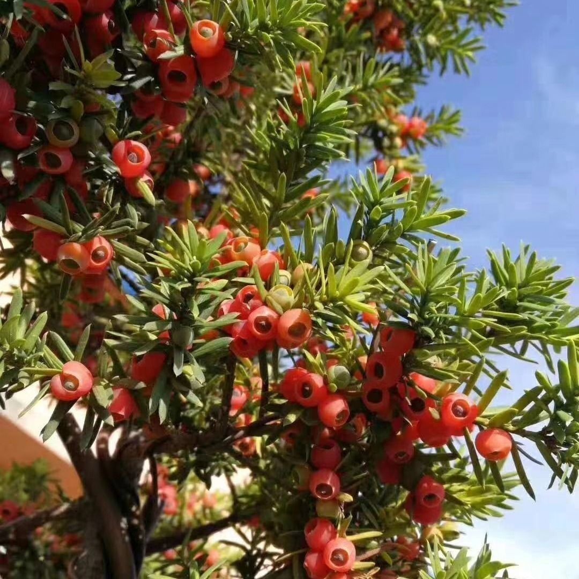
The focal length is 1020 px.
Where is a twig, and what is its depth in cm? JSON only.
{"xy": [193, 534], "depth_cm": 36.5}
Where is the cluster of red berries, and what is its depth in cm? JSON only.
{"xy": [262, 324], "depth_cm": 25.6}
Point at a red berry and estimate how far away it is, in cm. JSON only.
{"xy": [178, 78], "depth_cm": 27.3}
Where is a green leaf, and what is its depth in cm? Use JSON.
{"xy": [56, 418], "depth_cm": 25.1}
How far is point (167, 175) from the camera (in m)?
0.35
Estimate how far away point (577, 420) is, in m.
0.26
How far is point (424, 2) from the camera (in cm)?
46.6
